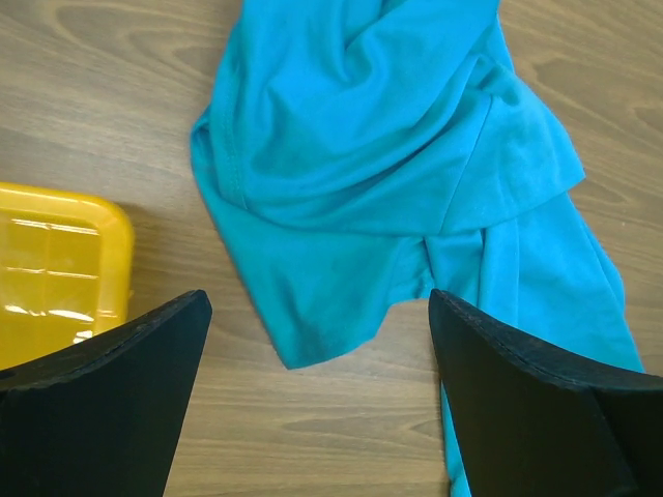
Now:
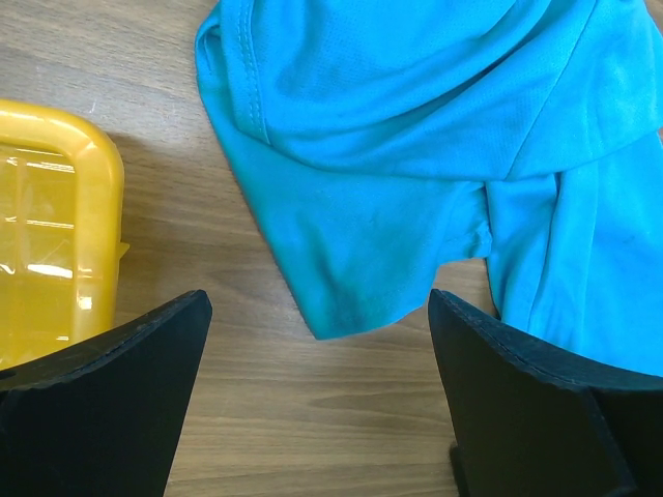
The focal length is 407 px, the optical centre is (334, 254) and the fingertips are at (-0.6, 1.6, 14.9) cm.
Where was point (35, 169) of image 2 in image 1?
[61, 231]
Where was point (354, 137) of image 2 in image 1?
[314, 203]
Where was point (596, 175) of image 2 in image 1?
[516, 230]
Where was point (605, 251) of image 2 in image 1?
[533, 291]
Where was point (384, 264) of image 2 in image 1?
[341, 303]
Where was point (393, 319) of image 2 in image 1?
[349, 350]
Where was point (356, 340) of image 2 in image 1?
[321, 369]
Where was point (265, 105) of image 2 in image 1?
[243, 180]
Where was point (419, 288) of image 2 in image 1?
[370, 323]
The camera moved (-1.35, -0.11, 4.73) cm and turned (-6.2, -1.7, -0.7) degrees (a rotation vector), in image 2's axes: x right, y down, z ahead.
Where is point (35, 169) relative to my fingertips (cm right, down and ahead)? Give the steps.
Match in image 1: (61, 231)
Lens distortion: small
Corrected for the turn = (61, 231) rotated by (6.2, 1.7, 0.7) degrees = (76, 184)
Shift in x = 76 - 35 = 41 px
Pixels from centre = 76 - 334 = -258 px
Depth = (focal length · move right - pixels from centre · move ahead) / shift = (407 · (-1.35) - (-258) · 4.73) / 41 = (-549.45 - (-1220.34)) / 41 = 670.89 / 41 = 16.4 cm
Right of the camera ≈ -12.2 cm
Down from the camera ≈ -3.5 cm
From the fingertips = (right, down, depth) - fingertips = (-12.2, -3.5, 16.4) - (-0.6, 1.6, 14.9) = (-11.6, -5.1, 1.5) cm
Would closing now pinch that exact spot? no
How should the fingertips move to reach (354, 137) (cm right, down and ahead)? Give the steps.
Match in image 1: (314, 203)
Lens distortion: small
Corrected for the turn = (314, 203) rotated by (6.2, 1.7, 0.7) degrees = (327, 157)
Shift in x = 327 - 354 = -27 px
Pixels from centre = 327 - 334 = -7 px
Depth = (focal length · move right - pixels from centre · move ahead) / shift = (407 · (-1.35) - (-7) · 4.73) / (-27) = (-549.45 - (-33.11)) / (-27) = -516.34 / (-27) = 19.1 cm
Right of the camera = (x - centre x) · depth / focal length = (354 - 334) · 19.1 / 407 = 0.9 cm
Down from the camera = (y - centre y) · depth / focal length = (137 - 254) · 19.1 / 407 = -5.5 cm
From the fingertips = (right, down, depth) - fingertips = (0.9, -5.5, 19.1) - (-0.6, 1.6, 14.9) = (1.5, -7.1, 4.2) cm
Would closing now pinch that exact spot? no
